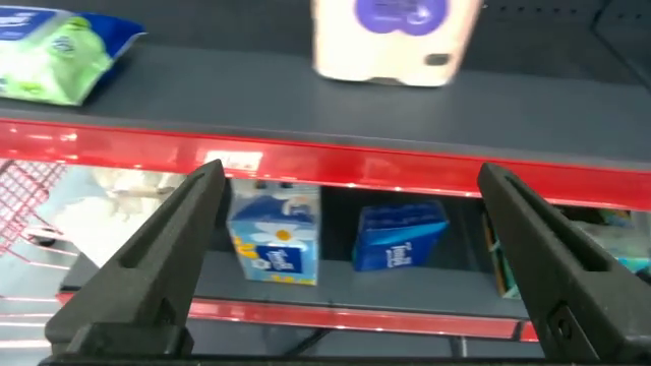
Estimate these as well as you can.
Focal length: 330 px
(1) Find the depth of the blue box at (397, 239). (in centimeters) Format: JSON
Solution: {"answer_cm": 58.6}
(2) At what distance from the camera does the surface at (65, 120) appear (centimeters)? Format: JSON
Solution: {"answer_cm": 31.4}
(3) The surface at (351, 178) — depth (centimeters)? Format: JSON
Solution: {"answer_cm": 31.0}
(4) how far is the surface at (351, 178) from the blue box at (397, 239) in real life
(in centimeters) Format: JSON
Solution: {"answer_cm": 31.2}
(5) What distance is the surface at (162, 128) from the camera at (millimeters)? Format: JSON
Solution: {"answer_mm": 315}
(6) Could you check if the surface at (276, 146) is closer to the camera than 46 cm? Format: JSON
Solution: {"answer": true}
